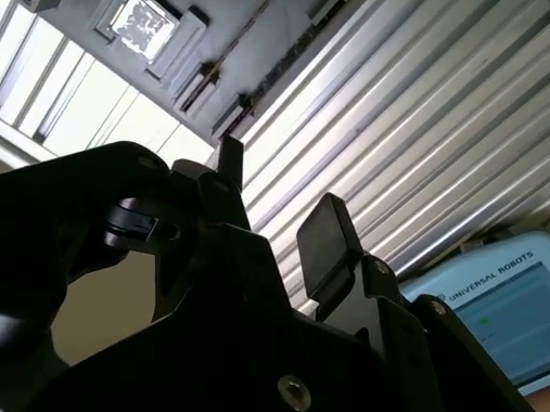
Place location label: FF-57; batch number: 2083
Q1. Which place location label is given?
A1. The place location label is FF-57.

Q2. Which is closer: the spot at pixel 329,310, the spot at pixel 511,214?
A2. spot at pixel 329,310

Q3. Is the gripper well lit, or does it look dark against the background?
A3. The gripper looks very dark, almost a silhouette, against the brighter background.

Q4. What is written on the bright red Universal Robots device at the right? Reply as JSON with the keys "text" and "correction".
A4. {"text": "UNIVERSAL ROBOTS", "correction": "The device is light blue, not bright red."}

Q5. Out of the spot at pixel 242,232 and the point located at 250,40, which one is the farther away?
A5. point located at 250,40

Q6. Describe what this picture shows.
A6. A black robot gripper is seen up close in front of a ridged metallic surface, with a light blue Universal Robots device at the right and a grey panel with dark slots at the top.

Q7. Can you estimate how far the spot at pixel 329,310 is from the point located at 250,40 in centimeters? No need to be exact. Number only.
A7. 24

